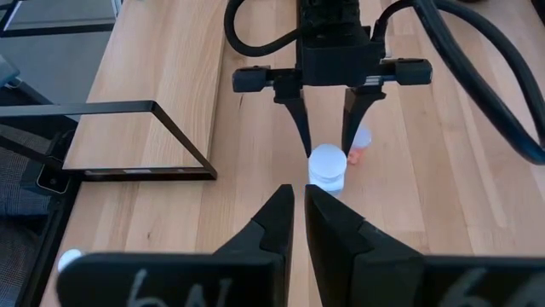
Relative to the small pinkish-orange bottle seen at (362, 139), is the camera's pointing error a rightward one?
No.

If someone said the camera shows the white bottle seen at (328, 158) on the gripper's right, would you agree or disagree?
Agree.

